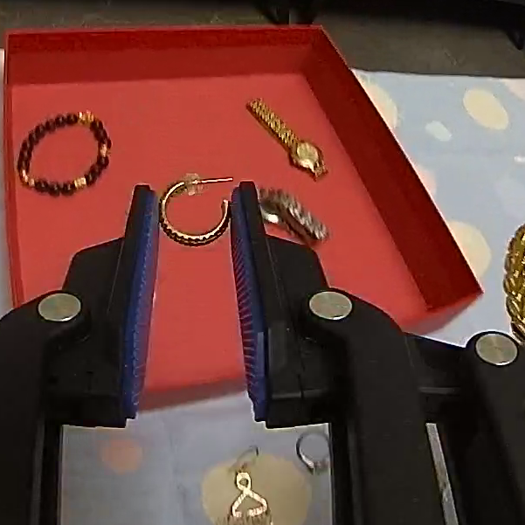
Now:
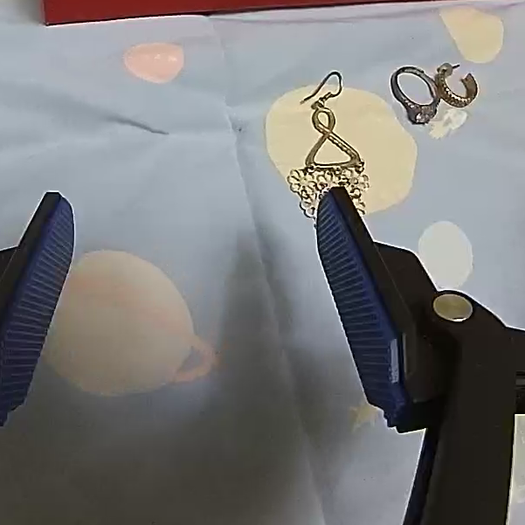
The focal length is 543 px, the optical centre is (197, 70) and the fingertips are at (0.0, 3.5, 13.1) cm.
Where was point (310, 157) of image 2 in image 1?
[232, 508]
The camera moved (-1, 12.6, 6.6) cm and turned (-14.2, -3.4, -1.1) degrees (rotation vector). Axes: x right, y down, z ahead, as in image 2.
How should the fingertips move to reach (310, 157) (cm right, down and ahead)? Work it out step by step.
Match in image 1: (232, 508)
Lens distortion: too large to triangulate
Depth by eye ≈ 17.1 cm
Right of the camera = (x − centre x) × depth ÷ focal length = (310 − 197) × 17.1 ÷ 543 = 3.6 cm
Down from the camera = (y − centre y) × depth ÷ focal length = (157 − 70) × 17.1 ÷ 543 = 2.7 cm
From the fingertips = (right, down, depth) − fingertips = (3.6, 2.7, 17.1) − (0.0, 3.5, 13.1) = (3.6, -0.8, 4.0) cm
Between the fingers? no
